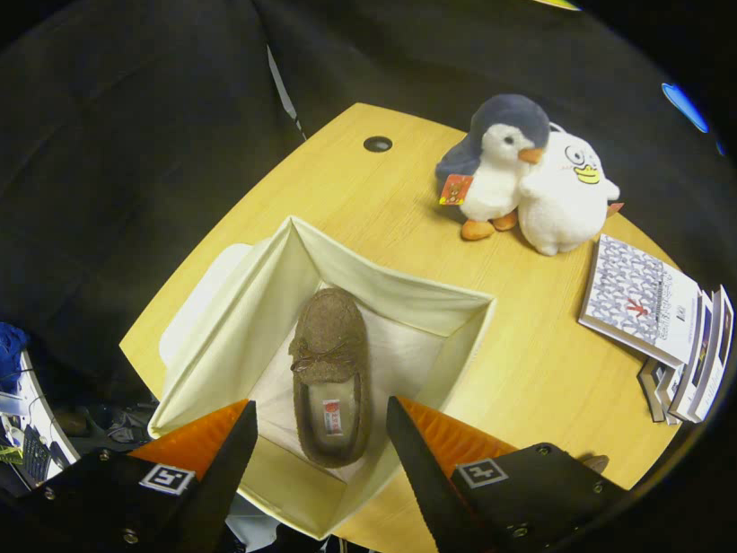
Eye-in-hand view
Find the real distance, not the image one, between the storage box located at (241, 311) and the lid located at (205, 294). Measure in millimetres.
Approx. 193 mm.
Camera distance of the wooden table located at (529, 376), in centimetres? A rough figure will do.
Approx. 32 cm.
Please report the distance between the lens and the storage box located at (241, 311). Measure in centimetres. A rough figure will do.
Approx. 23 cm.
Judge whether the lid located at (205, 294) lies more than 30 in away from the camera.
No.
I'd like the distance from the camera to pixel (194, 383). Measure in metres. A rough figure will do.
Approx. 0.19 m.
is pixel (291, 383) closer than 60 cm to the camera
Yes.
